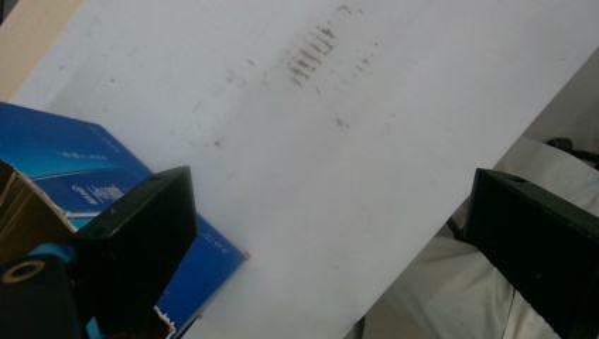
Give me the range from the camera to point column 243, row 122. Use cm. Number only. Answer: 35.8
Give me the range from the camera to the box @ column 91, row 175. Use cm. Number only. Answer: 26.2
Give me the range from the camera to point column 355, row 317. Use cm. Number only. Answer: 34.8
